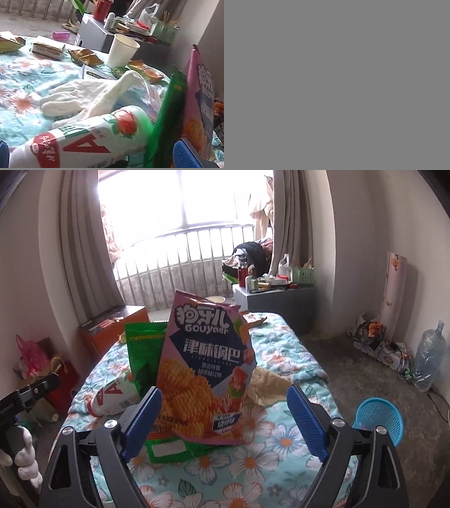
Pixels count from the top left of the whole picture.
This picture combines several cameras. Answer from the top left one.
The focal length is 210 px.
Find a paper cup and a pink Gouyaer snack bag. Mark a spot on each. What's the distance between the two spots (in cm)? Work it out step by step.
Paper cup: at (121, 50), depth: about 52.5 cm
Pink Gouyaer snack bag: at (200, 102), depth: about 26.1 cm
Gap across the image: about 13.5 cm
Depth gap = 52.5 - 26.1 = 26.4 cm
Straight-line distance = sqrt(gap across the image^2 + depth gap^2) = sqrt(13.5^2 + 26.4^2) = 29.7 cm
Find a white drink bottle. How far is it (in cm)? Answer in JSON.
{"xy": [80, 151], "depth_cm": 22.2}
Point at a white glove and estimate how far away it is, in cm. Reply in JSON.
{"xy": [87, 96], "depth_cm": 35.3}
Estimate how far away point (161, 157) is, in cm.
23.3
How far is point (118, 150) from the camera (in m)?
0.235
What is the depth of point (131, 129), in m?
0.244
